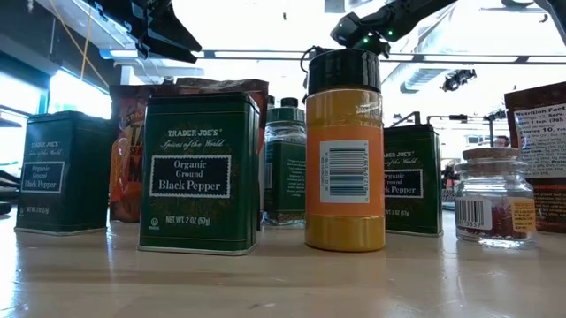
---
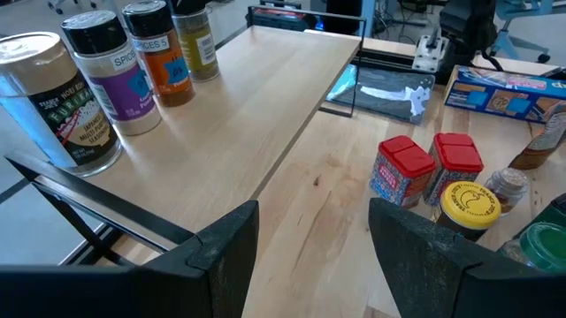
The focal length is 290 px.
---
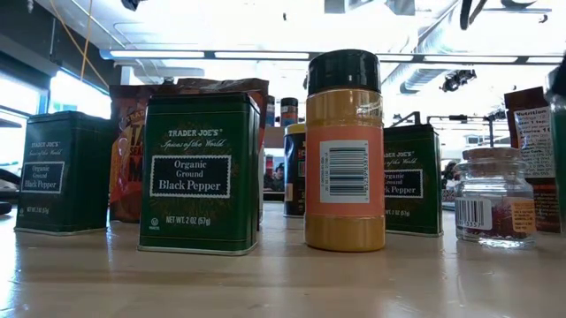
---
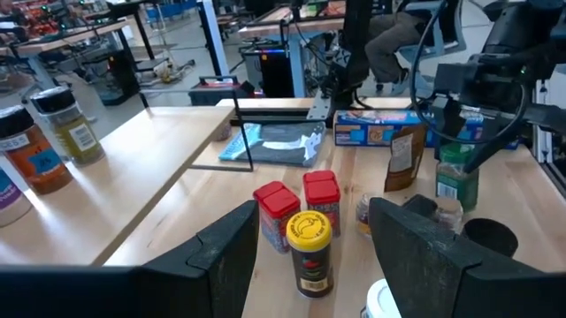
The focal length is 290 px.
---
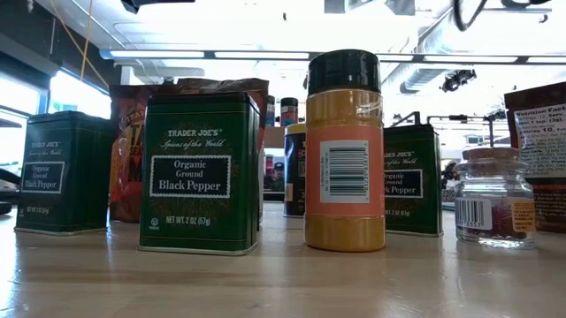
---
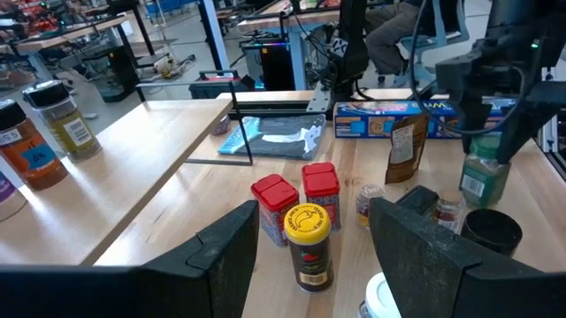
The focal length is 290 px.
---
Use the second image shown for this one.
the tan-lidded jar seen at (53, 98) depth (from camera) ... 8.3 inches
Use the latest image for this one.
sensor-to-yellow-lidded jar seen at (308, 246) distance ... 11.6 inches
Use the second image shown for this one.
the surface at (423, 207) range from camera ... 15.6 inches
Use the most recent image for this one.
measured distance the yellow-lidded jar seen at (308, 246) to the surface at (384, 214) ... 8.5 inches
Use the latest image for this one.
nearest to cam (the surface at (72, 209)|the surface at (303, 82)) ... the surface at (72, 209)
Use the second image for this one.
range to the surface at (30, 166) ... 9.4 inches
